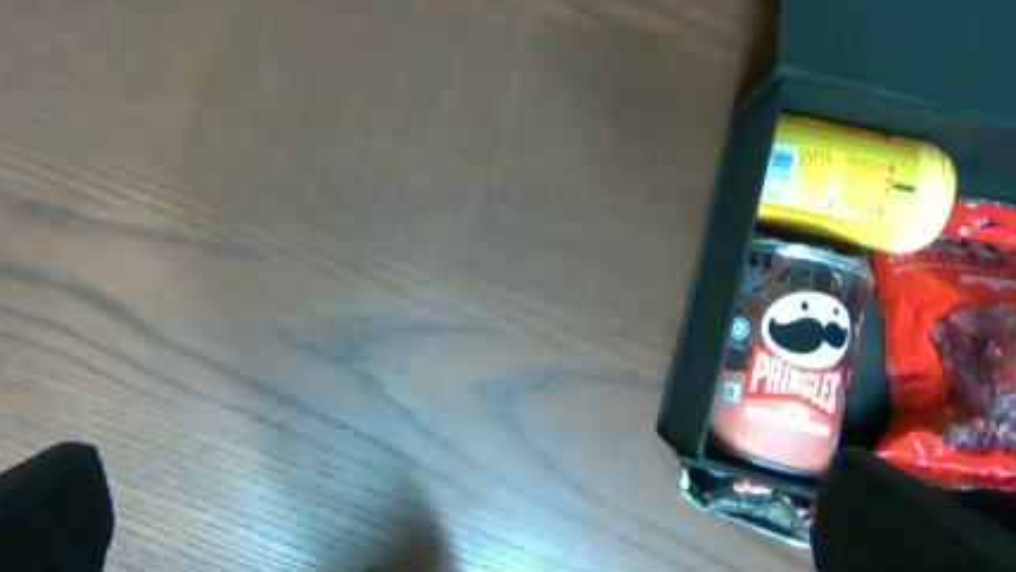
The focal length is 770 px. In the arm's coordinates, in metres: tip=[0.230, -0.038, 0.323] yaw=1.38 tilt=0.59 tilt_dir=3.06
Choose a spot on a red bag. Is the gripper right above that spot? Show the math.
Red bag: at (988, 297)
Where the gripper would land: (491, 353)
Gap right in the image ≈ 0.238 m
Gap up in the image ≈ 0.033 m
Image right, in the arm's axes = (cos(yaw), sin(yaw)) = (cos(1.38), sin(1.38)) = (0.190, 0.982)
Image up, in the arm's axes = (-sin(yaw), cos(yaw)) = (-0.982, 0.190)
Move = gap right × image right + gap up × image up = 0.238 × (0.190, 0.982) + 0.033 × (-0.982, 0.190) = (0.013, 0.240) m
New position = tip + move = (0.230, -0.038) + (0.013, 0.240) = (0.243, 0.202) m
Distance to move = √(0.013² + 0.240²) = 0.240 m
Lined up (within 0.02 m)? 0.240 ≥ 0.02, so no
